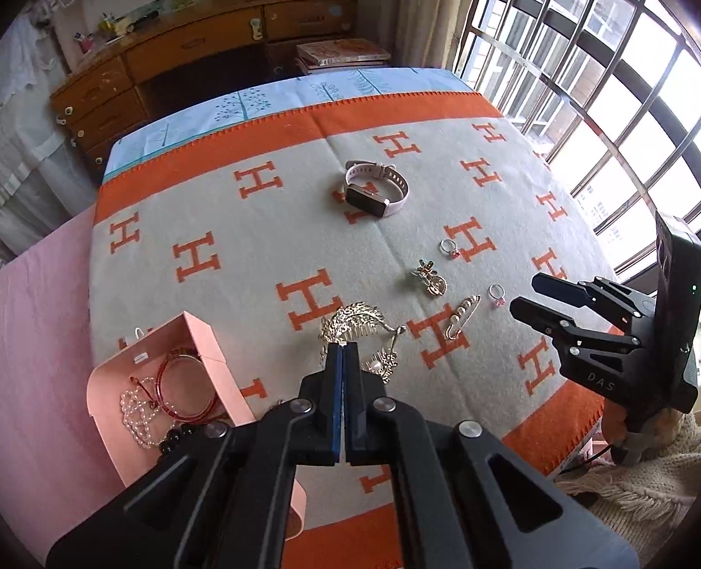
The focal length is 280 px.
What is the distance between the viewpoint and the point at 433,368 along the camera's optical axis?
0.22 meters

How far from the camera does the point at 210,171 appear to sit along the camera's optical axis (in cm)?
27.4

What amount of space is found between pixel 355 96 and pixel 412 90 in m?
0.10

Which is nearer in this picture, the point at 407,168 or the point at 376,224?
the point at 376,224

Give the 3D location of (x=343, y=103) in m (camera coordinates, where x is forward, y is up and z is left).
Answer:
(0.334, 0.258, 0.009)

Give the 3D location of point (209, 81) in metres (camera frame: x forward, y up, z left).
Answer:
(0.730, 0.761, 0.529)

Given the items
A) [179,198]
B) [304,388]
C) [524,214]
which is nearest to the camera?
[304,388]

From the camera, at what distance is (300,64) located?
67.0 centimetres

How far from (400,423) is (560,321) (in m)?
0.15

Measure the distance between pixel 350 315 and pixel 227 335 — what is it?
105 millimetres

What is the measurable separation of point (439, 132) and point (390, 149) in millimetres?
91

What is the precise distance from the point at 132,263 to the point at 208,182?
126mm

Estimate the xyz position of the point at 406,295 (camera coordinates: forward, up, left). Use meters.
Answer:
(0.239, -0.010, -0.049)

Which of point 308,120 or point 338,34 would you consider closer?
point 308,120

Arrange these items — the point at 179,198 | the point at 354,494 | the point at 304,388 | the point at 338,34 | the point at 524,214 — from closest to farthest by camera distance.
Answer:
1. the point at 304,388
2. the point at 354,494
3. the point at 179,198
4. the point at 524,214
5. the point at 338,34

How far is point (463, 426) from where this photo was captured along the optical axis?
0.07 metres

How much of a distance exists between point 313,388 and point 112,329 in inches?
9.97

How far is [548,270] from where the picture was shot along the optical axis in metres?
0.26

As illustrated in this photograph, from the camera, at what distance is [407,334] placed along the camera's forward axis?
8.95 inches

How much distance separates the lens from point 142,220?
9.65 inches

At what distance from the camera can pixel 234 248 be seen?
0.794 ft

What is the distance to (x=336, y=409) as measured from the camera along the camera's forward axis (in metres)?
0.08
